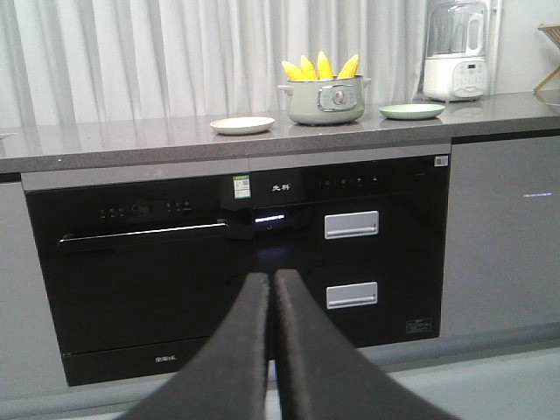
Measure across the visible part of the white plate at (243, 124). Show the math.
Real size ≈ 17.5 cm
Edges: (213, 127), (273, 123)
Size in pixels = √((273 − 213)² + (127 − 123)²) = 60 px
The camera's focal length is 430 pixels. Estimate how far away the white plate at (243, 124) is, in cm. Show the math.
Depth = focal length × real size / size in pixels = 430 × 17.5 / 60 = 125.4 cm
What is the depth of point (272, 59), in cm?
171.2
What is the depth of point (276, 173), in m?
1.212
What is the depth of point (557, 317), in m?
1.489
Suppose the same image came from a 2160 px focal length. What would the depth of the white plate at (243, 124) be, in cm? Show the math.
Depth = focal length × real size / size in pixels = 2160 × 17.5 / 60 = 630.0 cm
